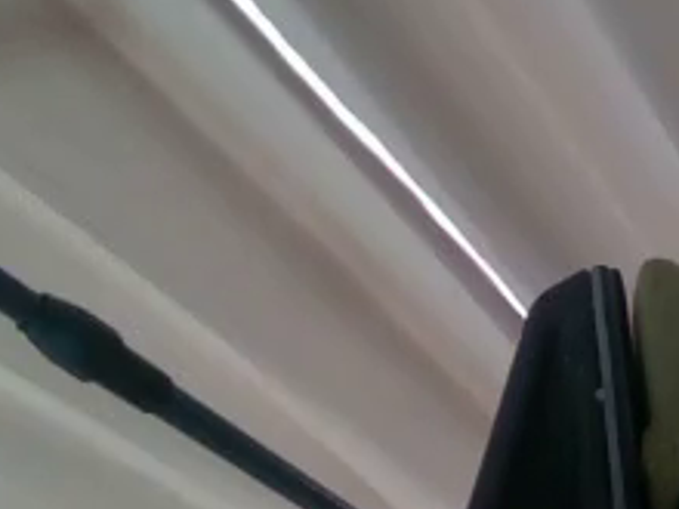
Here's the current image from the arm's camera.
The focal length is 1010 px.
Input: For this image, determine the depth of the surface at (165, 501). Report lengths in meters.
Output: 1.261 m
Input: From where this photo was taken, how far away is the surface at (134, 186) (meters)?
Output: 0.873 m
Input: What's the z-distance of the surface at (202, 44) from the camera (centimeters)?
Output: 77.8 cm
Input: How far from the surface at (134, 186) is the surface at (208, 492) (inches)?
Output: 19.2 in
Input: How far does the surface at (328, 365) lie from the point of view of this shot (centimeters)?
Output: 104.8 cm
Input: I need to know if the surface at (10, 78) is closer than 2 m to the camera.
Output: Yes
